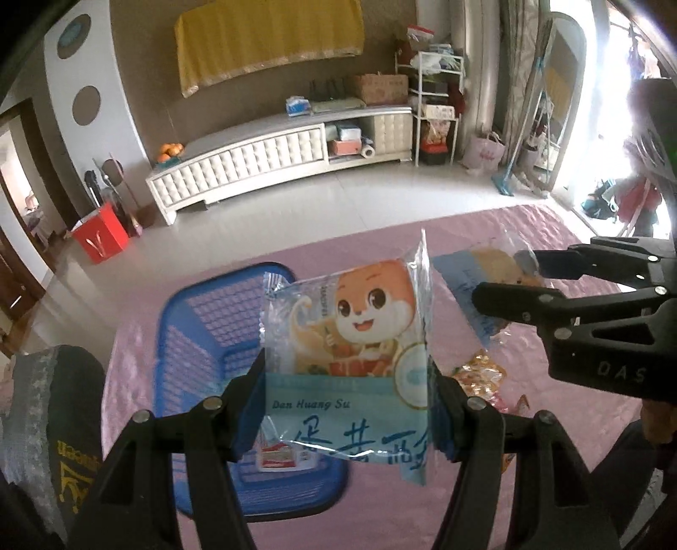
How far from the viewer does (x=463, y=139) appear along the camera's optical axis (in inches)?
58.25

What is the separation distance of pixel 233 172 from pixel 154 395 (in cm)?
145.9

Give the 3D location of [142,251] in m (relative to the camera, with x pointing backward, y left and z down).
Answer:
(-1.281, 1.274, -0.212)

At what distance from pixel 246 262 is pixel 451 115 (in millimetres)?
1606

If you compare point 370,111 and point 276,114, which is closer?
point 370,111

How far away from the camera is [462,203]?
1.316m

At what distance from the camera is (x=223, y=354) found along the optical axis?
1.138ft

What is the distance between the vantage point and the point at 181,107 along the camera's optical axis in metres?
1.154

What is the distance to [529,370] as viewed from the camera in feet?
0.949

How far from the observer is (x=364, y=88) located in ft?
3.970

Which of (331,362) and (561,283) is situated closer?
(331,362)

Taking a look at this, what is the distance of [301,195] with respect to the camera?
1.434 m

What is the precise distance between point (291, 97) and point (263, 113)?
23.0cm

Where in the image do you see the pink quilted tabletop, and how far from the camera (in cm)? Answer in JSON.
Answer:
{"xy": [550, 236], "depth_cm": 45.9}

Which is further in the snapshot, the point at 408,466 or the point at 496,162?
the point at 496,162

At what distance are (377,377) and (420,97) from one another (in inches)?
66.99

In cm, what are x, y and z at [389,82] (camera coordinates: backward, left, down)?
(-120.4, -28.3, -122.4)

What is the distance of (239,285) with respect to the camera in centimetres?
29.2

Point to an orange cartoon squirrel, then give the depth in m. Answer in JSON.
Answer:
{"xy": [347, 360], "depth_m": 0.092}

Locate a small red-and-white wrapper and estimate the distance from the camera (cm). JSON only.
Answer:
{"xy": [281, 458], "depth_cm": 25.1}

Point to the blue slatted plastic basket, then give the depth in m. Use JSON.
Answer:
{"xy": [198, 338], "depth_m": 0.312}
